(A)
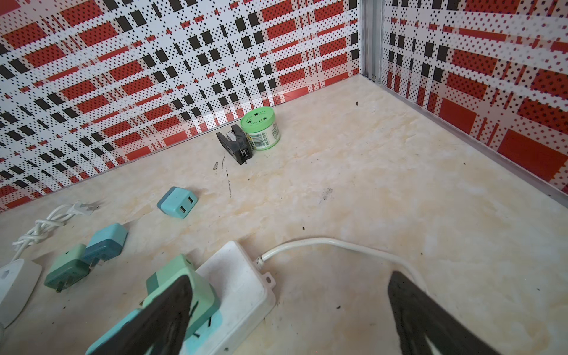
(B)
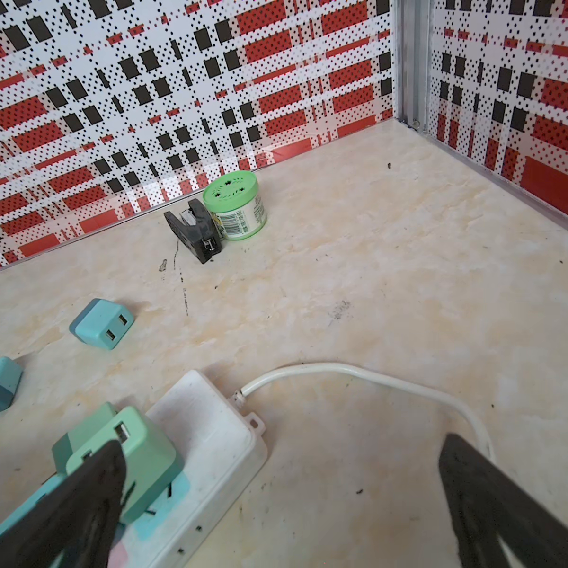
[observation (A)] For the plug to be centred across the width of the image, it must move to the right.
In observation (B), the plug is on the left.
